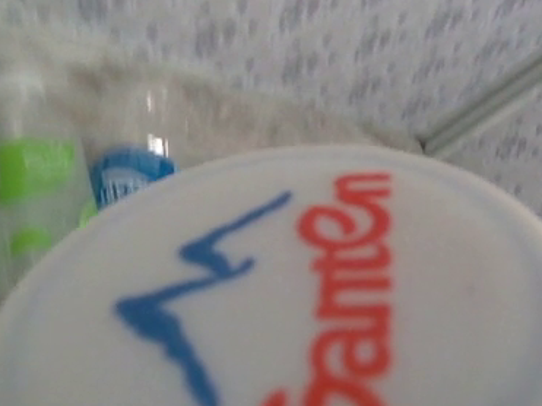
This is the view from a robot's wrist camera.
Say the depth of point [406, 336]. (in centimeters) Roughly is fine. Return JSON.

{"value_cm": 6}

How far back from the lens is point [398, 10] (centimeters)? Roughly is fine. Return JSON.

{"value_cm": 60}

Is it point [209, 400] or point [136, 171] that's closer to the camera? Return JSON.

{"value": "point [209, 400]"}

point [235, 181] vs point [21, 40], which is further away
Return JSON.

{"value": "point [21, 40]"}

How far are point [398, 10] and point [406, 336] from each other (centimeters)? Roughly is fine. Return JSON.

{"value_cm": 59}

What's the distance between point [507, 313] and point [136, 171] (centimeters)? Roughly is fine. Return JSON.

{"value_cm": 34}

